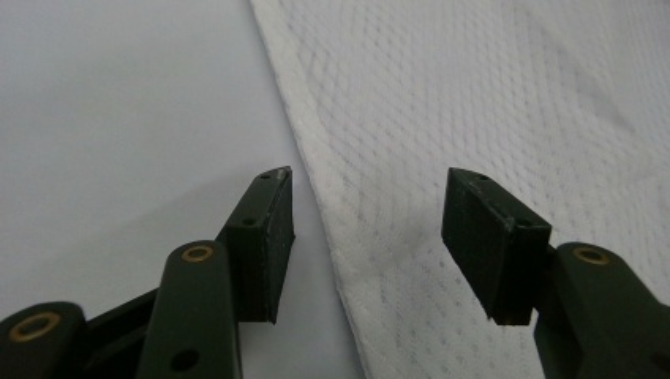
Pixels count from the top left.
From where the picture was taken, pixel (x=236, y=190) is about 12 cm away.
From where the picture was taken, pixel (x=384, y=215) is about 12 cm away.
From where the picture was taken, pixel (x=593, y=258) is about 7 cm away.
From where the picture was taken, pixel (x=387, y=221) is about 12 cm away.
